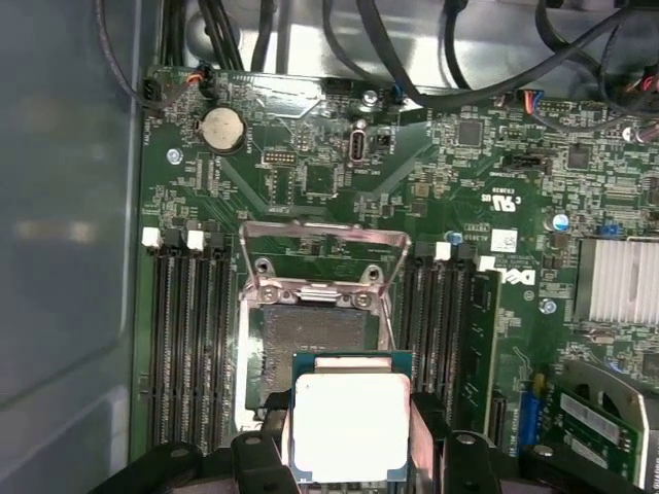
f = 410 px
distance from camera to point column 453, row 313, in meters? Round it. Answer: 0.21 meters or so.
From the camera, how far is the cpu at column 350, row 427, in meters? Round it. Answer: It's 0.15 meters away.
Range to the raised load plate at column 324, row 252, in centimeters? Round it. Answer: 21 centimeters from the camera.
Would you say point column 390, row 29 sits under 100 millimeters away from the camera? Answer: No.
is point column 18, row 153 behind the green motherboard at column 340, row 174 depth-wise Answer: No.
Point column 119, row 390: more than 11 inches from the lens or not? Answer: No.
